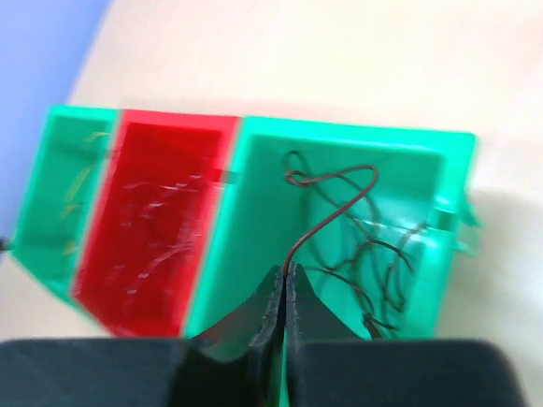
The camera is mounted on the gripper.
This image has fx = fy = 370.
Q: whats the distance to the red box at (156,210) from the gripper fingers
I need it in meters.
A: About 0.20 m.
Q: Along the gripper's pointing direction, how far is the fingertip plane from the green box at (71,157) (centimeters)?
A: Approximately 20 cm.
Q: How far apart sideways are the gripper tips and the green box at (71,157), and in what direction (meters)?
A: 0.22 m left, more or less.
